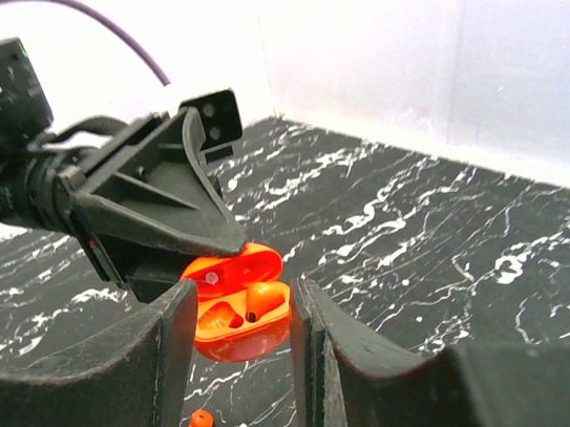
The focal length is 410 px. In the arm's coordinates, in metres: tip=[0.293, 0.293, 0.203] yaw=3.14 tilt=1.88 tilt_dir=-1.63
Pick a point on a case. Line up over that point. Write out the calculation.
Case: pixel (230, 282)
Going straight down, the gripper lands: below the image
Gap right in the image ≈ -0.010 m
Gap up in the image ≈ 0.027 m
Image right, in the arm's axes = (cos(yaw), sin(yaw)) = (cos(3.14), sin(3.14)) = (-1.000, 0.002)
Image up, in the arm's axes = (-sin(yaw), cos(yaw)) = (-0.002, -1.000)
Move = gap right * image right + gap up * image up = -0.010 * (-1.000, 0.002) + 0.027 * (-0.002, -1.000) = (0.010, -0.027) m
Goal = tip + move = (0.293, 0.293) + (0.010, -0.027) = (0.303, 0.266) m
Length of the move = sqrt(0.010^2 + (-0.027)^2) = 0.029 m
Lined up before the move (within 0.02 m)? 0.029 >= 0.02, so no
